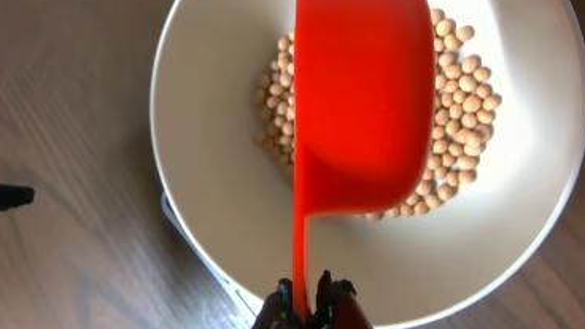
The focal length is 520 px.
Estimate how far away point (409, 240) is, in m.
0.23
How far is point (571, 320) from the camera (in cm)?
25.2
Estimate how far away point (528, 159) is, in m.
0.20
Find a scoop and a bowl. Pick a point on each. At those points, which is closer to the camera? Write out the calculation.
Scoop: pixel (361, 37), depth ≈ 9.5 cm
Bowl: pixel (425, 261), depth ≈ 21.2 cm
Depths: 9.5 < 21.2
Closer: scoop
